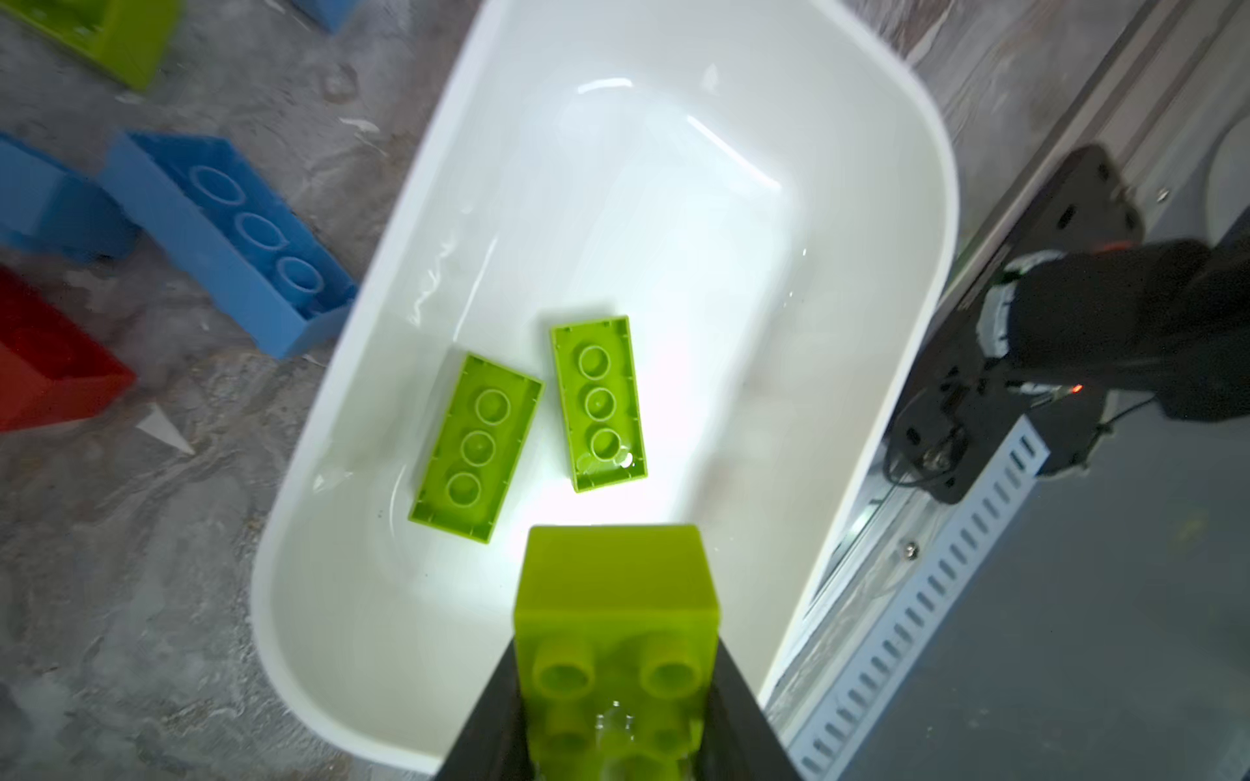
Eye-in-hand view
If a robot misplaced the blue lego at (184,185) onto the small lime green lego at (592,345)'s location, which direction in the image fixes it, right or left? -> left
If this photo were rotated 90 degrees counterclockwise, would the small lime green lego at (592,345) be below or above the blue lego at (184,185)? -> above
